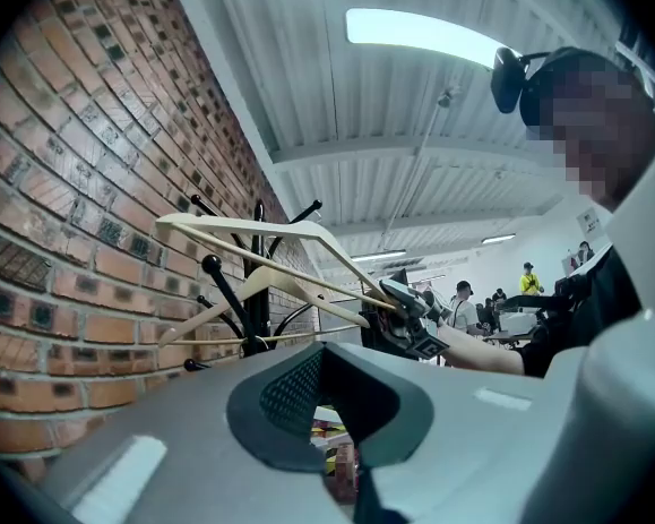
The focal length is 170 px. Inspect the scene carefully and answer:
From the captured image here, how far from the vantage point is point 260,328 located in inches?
12.26

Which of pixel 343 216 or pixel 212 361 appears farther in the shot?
pixel 343 216

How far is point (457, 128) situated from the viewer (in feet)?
3.965

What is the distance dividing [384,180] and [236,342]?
86.23 inches

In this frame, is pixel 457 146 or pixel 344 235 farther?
pixel 344 235

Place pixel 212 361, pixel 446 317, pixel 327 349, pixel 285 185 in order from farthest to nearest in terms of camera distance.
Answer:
pixel 285 185
pixel 212 361
pixel 446 317
pixel 327 349

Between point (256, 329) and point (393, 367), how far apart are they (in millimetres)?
299

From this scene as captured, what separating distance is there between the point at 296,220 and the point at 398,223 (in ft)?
9.068

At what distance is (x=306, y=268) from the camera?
2.383 m

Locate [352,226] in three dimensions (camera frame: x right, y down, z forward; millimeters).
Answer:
(420, -589, 2821)

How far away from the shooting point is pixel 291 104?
1.001 metres

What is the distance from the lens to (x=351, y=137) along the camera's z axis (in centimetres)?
135.8

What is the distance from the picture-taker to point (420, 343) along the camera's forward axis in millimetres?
287

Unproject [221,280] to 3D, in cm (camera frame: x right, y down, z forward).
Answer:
(-12.2, 2.1, 17.7)

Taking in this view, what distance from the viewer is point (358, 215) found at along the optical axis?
2.645 m

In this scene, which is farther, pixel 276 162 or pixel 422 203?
pixel 422 203

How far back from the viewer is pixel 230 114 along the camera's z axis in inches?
24.77

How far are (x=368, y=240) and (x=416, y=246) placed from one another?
4.929 feet

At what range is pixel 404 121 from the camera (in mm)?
1208

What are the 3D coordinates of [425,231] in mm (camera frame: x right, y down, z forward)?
(2027, -621, 3231)

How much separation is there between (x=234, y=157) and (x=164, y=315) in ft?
2.509

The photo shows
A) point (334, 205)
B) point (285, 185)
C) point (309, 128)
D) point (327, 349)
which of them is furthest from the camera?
point (334, 205)

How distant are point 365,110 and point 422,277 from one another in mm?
4753
